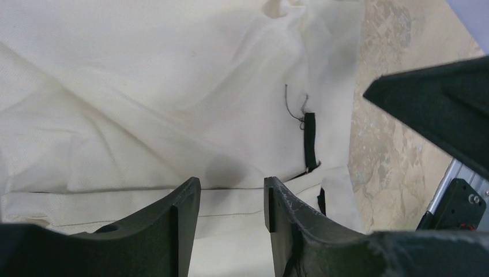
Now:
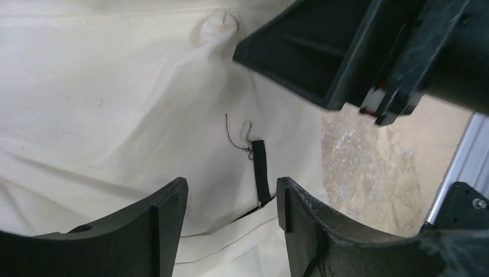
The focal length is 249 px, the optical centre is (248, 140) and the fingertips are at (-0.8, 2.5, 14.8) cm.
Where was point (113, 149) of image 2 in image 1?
[198, 99]
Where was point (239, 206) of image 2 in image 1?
[289, 169]
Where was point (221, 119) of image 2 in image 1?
[281, 88]
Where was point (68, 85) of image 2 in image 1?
[164, 34]
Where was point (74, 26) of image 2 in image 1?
out of view
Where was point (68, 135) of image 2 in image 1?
[162, 80]
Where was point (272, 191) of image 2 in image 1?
[317, 159]
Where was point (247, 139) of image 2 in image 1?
[302, 110]
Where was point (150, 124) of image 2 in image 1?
[230, 83]
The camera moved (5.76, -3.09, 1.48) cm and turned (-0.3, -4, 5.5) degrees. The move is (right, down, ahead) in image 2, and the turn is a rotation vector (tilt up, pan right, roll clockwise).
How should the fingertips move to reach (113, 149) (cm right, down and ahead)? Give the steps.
In image 1: (198, 99)
Lens distortion: small
Corrected for the turn = (198, 99) rotated by (0.3, 4, -5.5) degrees = (212, 102)
Parallax in x = 212 - 113 = 99 px
Pixels from centre = 212 - 248 = -36 px
Depth = (focal length * move right - pixels from centre * move ahead) / parallax = (249 * 5.76 - (-36) * 1.48) / 99 = (1434.24 - (-53.28)) / 99 = 1487.52 / 99 = 15.0 cm
Right of the camera = (x - centre x) * depth / focal length = (113 - 248) * 15.0 / 249 = -8.1 cm
Down from the camera = (y - centre y) * depth / focal length = (149 - 140) * 15.0 / 249 = 0.5 cm
From the fingertips = (right, down, depth) - fingertips = (-8.1, 0.5, 15.0) - (-0.8, 2.5, 14.8) = (-7.3, -2.0, 0.2) cm
Would the fingertips close on that exact spot? no
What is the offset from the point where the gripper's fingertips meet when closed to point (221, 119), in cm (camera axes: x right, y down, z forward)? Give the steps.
In image 1: (281, 88)
Lens distortion: small
Corrected for the turn = (281, 88) rotated by (0.3, 4, -5.5) degrees = (294, 82)
Parallax in x = 294 - 221 = 73 px
Pixels from centre = 294 - 248 = 46 px
Depth = (focal length * move right - pixels from centre * move ahead) / parallax = (249 * 5.76 - 46 * 1.48) / 73 = (1434.24 - 68.08) / 73 = 1366.16 / 73 = 18.7 cm
Right of the camera = (x - centre x) * depth / focal length = (221 - 248) * 18.7 / 249 = -2.0 cm
Down from the camera = (y - centre y) * depth / focal length = (119 - 140) * 18.7 / 249 = -1.6 cm
From the fingertips = (right, down, depth) - fingertips = (-2.0, -1.6, 18.7) - (-0.8, 2.5, 14.8) = (-1.2, -4.1, 3.9) cm
Would the fingertips close on that exact spot? no
